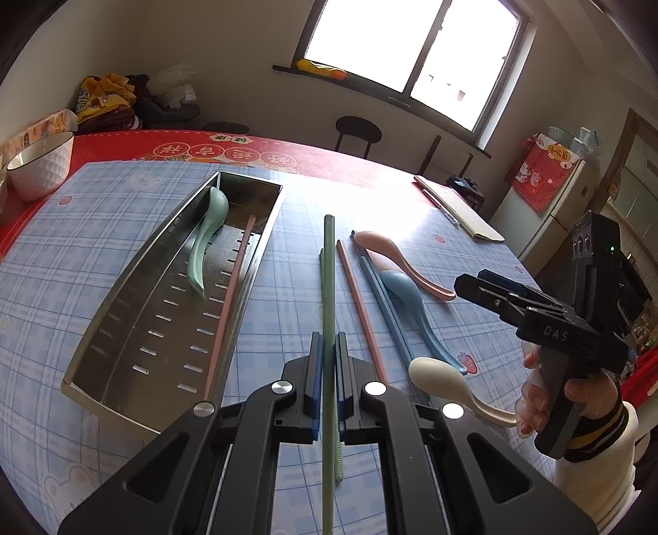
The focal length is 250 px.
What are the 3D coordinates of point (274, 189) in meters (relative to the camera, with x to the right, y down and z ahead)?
(-0.062, -0.101, 0.288)

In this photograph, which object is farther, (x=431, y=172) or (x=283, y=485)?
(x=431, y=172)

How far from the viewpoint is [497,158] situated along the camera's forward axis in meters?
1.456

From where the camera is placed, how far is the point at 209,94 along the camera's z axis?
0.893m

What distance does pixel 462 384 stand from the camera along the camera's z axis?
174 mm

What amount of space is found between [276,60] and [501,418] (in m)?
1.401

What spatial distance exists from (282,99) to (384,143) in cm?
62.8

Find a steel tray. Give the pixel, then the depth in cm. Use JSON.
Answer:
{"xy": [123, 329], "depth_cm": 13.6}

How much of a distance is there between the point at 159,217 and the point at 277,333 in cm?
19.6

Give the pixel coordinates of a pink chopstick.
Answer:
(227,306)

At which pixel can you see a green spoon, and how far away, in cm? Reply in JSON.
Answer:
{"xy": [197, 258], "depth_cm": 20.3}

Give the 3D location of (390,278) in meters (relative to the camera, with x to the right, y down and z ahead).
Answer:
(0.069, 0.005, 0.269)

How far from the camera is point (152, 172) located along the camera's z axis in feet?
0.993

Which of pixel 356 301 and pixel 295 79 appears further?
pixel 295 79

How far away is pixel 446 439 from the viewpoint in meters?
0.055

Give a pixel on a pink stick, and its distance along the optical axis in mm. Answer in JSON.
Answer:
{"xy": [360, 305], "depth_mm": 237}

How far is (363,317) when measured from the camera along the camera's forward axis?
0.752 ft

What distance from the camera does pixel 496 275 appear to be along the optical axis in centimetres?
22.7

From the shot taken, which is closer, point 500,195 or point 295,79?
point 295,79

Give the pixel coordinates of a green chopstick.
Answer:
(328,288)

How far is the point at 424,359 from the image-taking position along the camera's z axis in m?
0.187

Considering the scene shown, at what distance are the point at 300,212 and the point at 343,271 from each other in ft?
0.368
